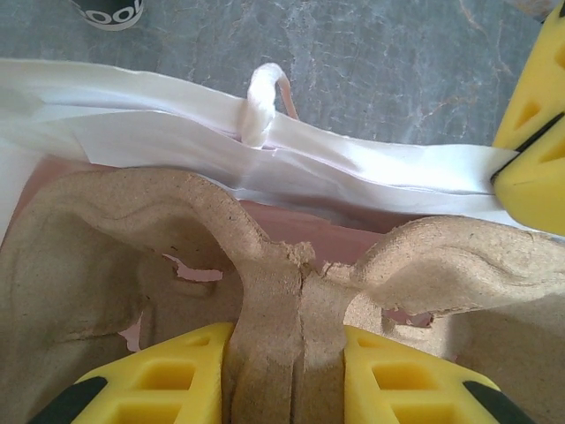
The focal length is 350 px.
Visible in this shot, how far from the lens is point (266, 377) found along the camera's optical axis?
7.0cm

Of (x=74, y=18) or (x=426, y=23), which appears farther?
(x=426, y=23)

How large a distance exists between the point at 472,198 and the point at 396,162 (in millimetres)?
20

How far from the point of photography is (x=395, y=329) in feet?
0.357

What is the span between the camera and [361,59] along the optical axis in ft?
1.254

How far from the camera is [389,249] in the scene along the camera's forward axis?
78 millimetres

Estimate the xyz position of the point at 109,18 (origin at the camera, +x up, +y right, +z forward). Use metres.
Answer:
(0.171, -0.148, 0.303)

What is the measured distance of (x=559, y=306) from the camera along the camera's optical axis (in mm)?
97

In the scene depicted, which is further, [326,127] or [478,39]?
[478,39]

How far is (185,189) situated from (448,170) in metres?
0.057

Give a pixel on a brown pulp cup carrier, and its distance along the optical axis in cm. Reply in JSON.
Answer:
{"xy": [168, 229], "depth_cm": 9.5}

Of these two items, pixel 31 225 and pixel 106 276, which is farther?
pixel 106 276

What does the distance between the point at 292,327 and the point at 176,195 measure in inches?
1.56

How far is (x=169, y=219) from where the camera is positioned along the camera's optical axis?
0.296 ft

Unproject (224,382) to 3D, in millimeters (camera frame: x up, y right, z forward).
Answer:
(-36, -11, 73)

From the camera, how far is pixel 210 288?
0.366ft

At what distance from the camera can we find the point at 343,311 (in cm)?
7.8

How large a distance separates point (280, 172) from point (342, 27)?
36.7 centimetres
